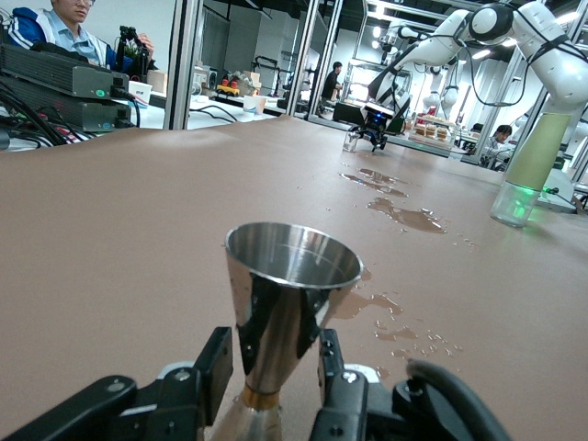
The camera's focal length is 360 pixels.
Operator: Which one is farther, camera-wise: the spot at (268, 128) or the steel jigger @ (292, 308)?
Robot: the spot at (268, 128)
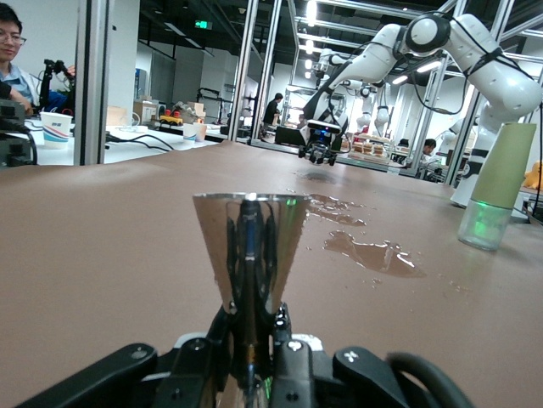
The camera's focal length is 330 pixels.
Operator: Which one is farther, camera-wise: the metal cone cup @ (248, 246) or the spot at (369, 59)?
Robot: the spot at (369, 59)
